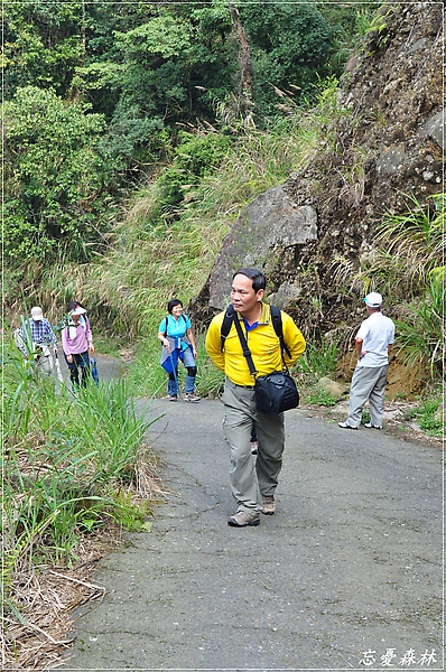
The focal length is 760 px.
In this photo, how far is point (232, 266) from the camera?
13266 mm

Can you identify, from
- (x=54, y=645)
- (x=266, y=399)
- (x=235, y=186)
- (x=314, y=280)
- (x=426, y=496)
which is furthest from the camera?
(x=235, y=186)

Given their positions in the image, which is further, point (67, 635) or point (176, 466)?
point (176, 466)

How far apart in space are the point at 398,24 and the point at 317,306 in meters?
4.63

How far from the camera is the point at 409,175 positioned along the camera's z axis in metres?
10.7

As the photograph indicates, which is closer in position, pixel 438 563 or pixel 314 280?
pixel 438 563

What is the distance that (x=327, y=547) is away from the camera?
507 centimetres

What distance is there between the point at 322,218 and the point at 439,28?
10.7 feet

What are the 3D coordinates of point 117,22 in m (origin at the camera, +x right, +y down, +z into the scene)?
(-3.46, -10.23, 24.84)

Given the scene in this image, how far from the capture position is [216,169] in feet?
61.5

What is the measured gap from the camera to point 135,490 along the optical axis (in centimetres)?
560

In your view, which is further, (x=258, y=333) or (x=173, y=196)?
(x=173, y=196)

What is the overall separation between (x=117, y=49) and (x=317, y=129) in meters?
12.8

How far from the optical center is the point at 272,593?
435cm

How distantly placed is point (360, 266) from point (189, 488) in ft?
20.1

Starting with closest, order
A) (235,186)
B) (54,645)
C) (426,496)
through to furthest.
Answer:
(54,645), (426,496), (235,186)

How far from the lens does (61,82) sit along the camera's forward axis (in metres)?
25.0

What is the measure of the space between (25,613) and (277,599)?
1.37 m

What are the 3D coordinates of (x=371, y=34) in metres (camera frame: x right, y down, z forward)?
(2.42, -4.91, 12.38)

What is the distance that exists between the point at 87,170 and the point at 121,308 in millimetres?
4972

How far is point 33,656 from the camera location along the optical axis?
3.57 m

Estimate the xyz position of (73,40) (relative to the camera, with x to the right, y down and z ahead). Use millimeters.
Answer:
(-4910, -9691, 24969)

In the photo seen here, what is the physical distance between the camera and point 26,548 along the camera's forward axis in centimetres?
421
